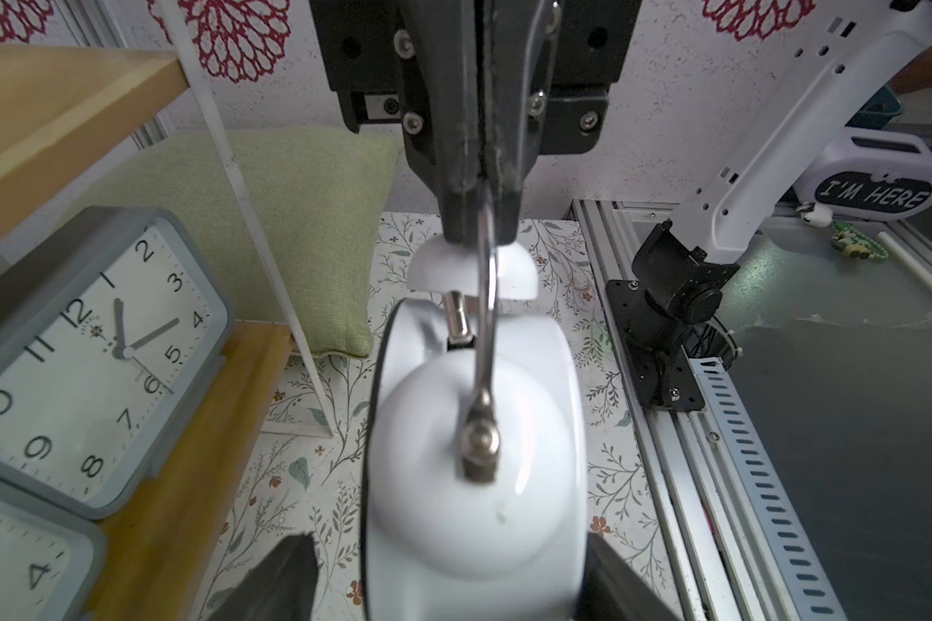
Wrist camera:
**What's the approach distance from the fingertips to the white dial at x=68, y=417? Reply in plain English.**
Around 8.2 centimeters to go.

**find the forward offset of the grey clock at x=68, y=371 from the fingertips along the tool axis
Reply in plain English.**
About 9.2 centimeters.

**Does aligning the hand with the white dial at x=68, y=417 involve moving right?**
nope

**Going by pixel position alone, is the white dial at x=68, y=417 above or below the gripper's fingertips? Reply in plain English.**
The white dial at x=68, y=417 appears above the gripper's fingertips in the image.

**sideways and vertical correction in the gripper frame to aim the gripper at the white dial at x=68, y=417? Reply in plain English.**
Shift 17.7 centimeters left and 2.6 centimeters down.

